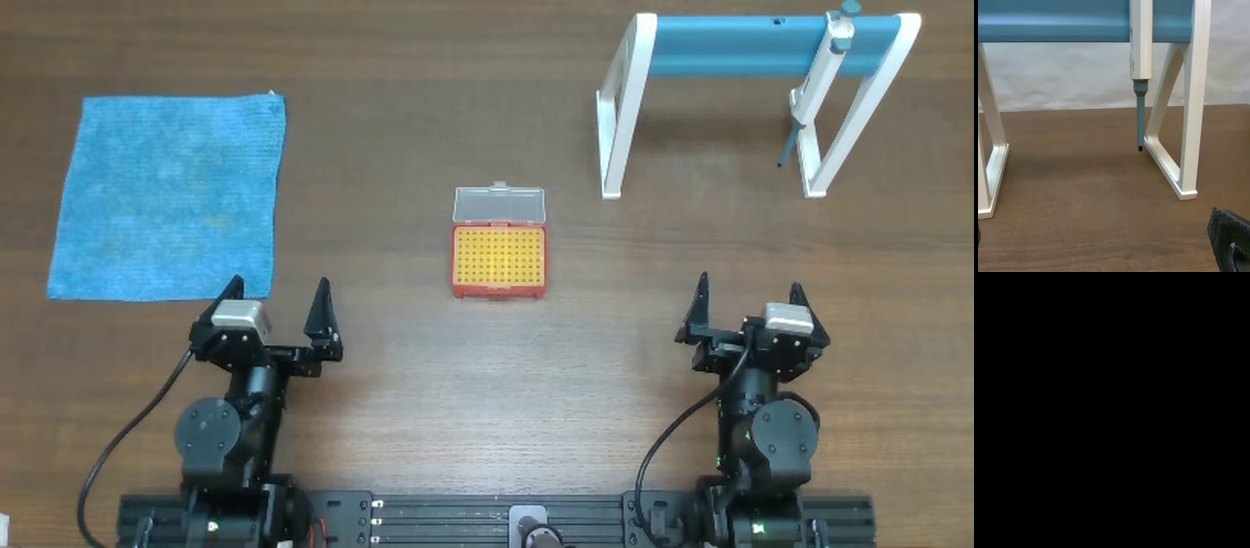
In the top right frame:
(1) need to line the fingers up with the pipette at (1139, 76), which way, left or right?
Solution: Right for the pipette at (1139, 76).
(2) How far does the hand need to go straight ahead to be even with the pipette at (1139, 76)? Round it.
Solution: Around 21 cm forward.
